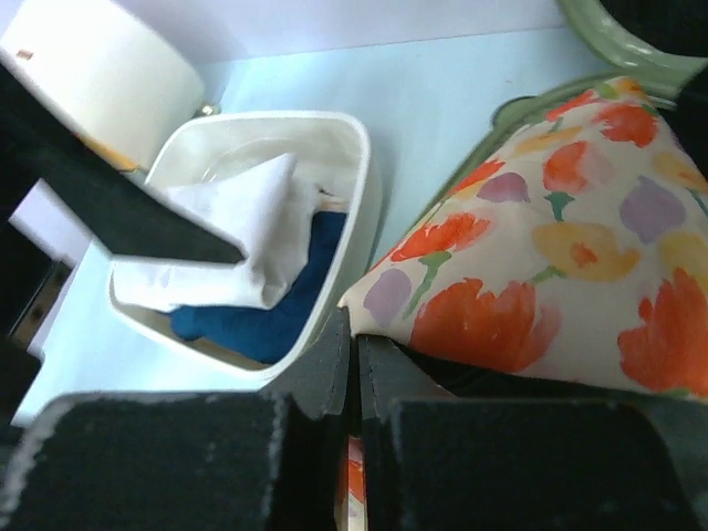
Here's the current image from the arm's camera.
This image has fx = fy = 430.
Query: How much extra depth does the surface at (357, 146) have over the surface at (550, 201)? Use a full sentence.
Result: Along the optical axis, the surface at (357, 146) is offset behind the surface at (550, 201) by 29.9 centimetres.
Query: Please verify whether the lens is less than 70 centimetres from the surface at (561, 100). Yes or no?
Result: yes
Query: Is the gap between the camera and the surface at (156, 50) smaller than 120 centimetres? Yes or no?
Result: yes
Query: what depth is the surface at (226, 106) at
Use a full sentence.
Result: From the viewpoint of this photo, the surface at (226, 106) is 70.5 centimetres away.
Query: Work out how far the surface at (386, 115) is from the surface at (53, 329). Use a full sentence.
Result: Going straight from the surface at (386, 115) to the surface at (53, 329) covers 68.6 centimetres.
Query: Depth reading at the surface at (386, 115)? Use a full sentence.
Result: From the viewpoint of this photo, the surface at (386, 115) is 51.4 centimetres away.
